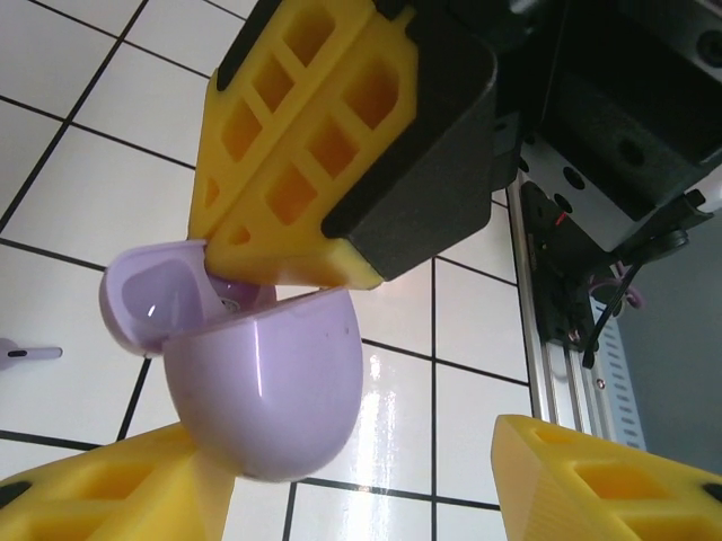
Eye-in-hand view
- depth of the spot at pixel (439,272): 39.8cm
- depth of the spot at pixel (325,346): 8.3cm
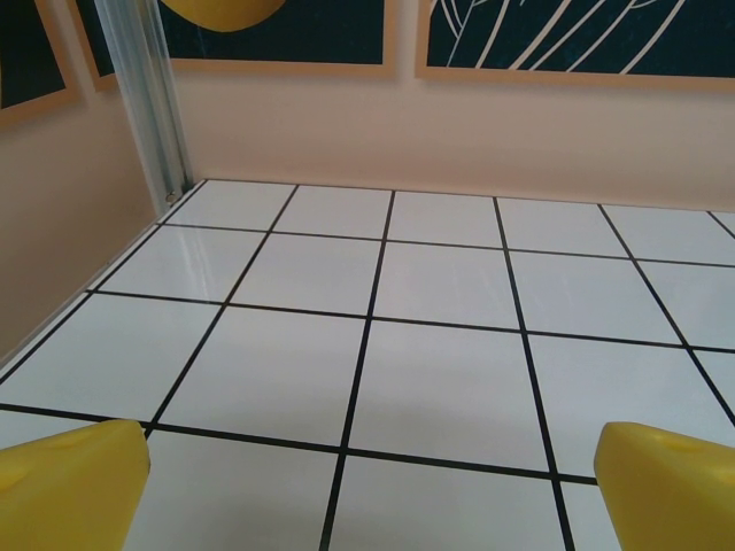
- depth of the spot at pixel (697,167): 43.8cm
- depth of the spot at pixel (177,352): 27.4cm
